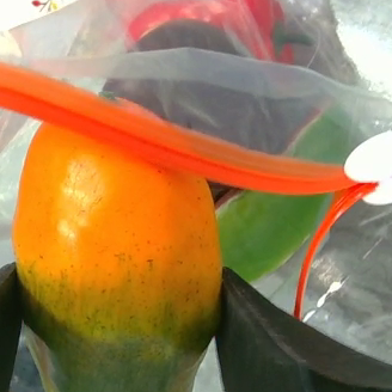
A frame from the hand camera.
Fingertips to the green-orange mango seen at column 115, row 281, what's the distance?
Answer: Distance is 3.7 centimetres.
